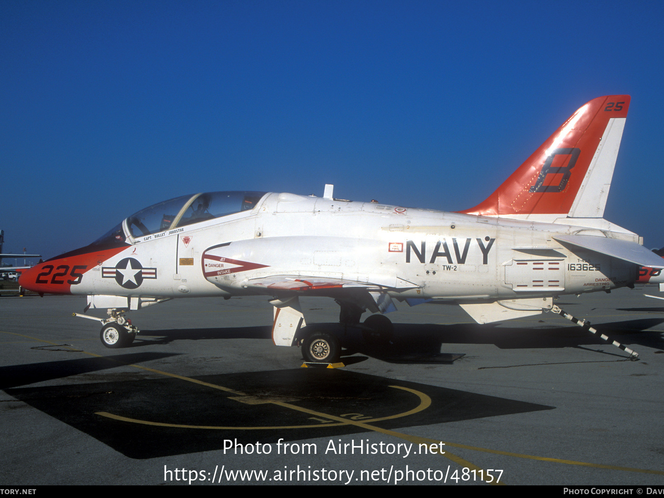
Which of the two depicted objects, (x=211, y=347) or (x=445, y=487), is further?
(x=211, y=347)

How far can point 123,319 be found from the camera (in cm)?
1265

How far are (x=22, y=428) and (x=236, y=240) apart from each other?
19.9ft

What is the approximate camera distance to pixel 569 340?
13.6 metres

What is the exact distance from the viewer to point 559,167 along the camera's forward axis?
37.9 ft

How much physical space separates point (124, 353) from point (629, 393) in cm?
1008

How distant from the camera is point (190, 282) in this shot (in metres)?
11.9

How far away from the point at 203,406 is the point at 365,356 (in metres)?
5.03

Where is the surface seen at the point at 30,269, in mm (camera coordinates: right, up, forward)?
(-7407, -508, 12623)

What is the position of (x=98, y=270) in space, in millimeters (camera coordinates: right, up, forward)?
(-5574, -506, 12281)

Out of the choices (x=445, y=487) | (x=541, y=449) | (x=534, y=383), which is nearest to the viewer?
(x=445, y=487)

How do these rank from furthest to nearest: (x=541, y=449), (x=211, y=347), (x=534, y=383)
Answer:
(x=211, y=347)
(x=534, y=383)
(x=541, y=449)

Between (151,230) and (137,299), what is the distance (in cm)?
179

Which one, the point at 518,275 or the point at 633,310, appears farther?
the point at 633,310

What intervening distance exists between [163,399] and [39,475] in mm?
2800

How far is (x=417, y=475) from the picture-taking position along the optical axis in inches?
184

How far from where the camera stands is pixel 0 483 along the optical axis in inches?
177

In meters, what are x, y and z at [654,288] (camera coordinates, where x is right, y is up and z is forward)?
(27.16, -3.29, 43.14)

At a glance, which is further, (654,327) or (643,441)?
(654,327)

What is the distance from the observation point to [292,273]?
10.7 m

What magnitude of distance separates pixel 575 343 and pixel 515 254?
411 cm

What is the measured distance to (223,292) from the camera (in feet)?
39.8

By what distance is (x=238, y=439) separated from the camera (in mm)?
5639
